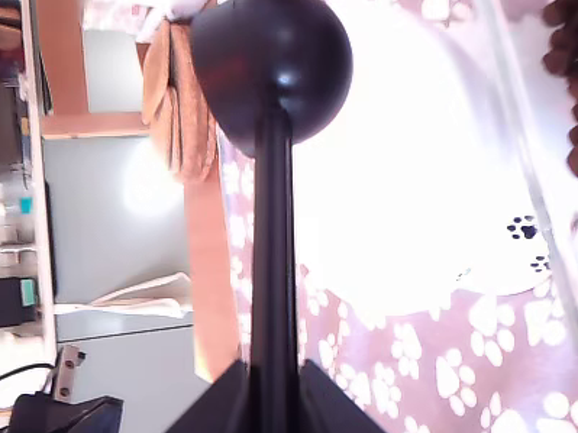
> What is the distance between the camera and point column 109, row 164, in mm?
2365 millimeters
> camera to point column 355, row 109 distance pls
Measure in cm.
27.1 centimeters
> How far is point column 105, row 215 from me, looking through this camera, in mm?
2369 millimeters
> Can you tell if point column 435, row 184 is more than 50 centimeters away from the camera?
no
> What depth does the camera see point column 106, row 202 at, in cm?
236.7 centimeters
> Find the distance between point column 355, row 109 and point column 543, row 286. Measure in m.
0.107 meters
